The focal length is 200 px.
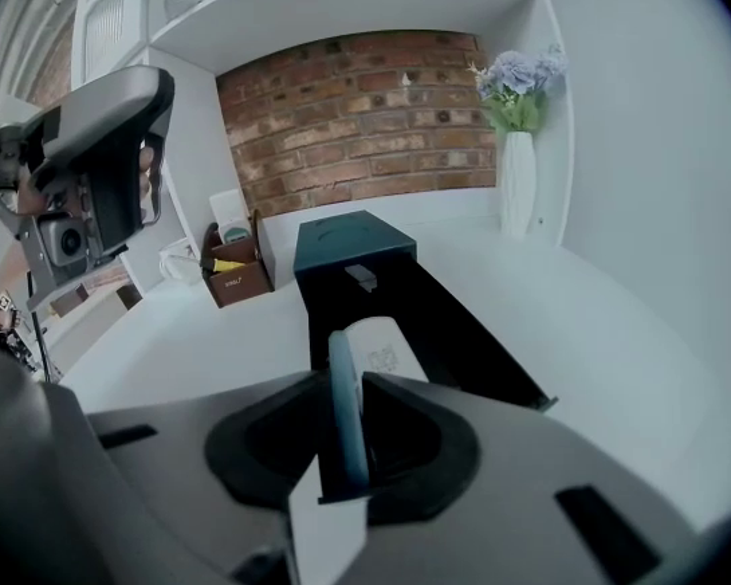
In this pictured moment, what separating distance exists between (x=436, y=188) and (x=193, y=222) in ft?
2.00

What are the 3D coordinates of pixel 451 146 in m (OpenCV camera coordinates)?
(0.249, -0.400, 0.465)

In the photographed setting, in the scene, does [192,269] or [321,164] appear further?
[321,164]

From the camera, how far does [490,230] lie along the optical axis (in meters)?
0.42

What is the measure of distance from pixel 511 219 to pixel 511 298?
228 millimetres

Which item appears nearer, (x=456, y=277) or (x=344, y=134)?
(x=456, y=277)

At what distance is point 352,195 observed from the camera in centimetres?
54.2

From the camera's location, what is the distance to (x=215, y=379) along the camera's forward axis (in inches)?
7.59

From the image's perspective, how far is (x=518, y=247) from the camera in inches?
13.51

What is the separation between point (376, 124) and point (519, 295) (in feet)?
1.69

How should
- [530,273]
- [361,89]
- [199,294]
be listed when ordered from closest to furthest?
[530,273]
[199,294]
[361,89]

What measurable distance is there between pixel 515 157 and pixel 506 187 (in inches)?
2.40

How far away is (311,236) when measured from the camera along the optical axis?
1.022 ft

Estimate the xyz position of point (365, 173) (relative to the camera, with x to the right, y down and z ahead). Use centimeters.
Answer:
(0.4, -33.0, 50.8)

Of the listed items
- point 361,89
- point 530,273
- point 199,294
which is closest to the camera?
point 530,273

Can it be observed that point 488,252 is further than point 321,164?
No

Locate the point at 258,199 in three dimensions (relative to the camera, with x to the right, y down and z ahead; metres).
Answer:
(-0.329, -0.285, 0.532)

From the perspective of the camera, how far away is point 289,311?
275mm

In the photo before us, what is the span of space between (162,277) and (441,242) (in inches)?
28.81

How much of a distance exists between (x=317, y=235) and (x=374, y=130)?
1.224 ft

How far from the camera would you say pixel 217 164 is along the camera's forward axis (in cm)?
33.9

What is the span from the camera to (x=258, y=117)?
1.295ft

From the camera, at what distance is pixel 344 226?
33.9 cm
